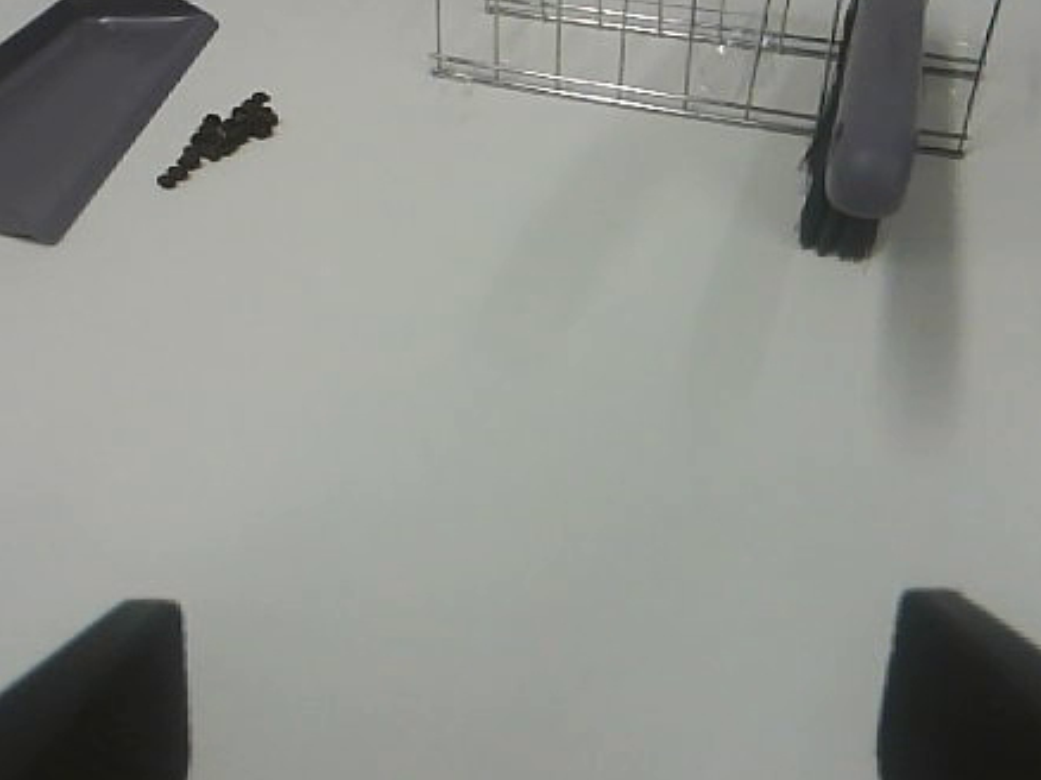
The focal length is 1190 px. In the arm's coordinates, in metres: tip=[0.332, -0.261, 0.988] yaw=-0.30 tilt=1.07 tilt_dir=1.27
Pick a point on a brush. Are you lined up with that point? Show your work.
Brush: pixel (868, 77)
Spot straight below the gripper: below the picture
Offset right in the picture ≈ 0.130 m
Offset up in the picture ≈ 0.306 m
Picture right, in the arm's axes = (cos(yaw), sin(yaw)) = (cos(-0.30), sin(-0.30)) = (0.955, -0.296)
Picture up, in the arm's axes = (-sin(yaw), cos(yaw)) = (0.296, 0.955)
Move = offset right · picture right + offset up · picture up = 0.130 · (0.955, -0.296) + 0.306 · (0.296, 0.955) = (0.215, 0.254) m
Goal = tip + move = (0.332, -0.261) + (0.215, 0.254) = (0.547, -0.007) m
Length of the move = √(0.215² + 0.254²) = 0.333 m
Lined up (within 0.02 m)? 0.333 ≥ 0.02, so no
